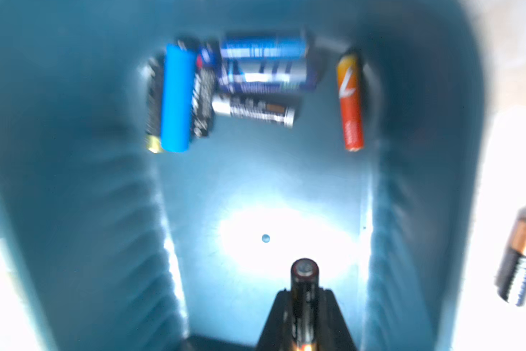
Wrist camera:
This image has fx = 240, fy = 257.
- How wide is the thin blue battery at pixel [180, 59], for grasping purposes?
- Roughly 1.4 cm.
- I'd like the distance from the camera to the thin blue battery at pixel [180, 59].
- 11.8 cm.
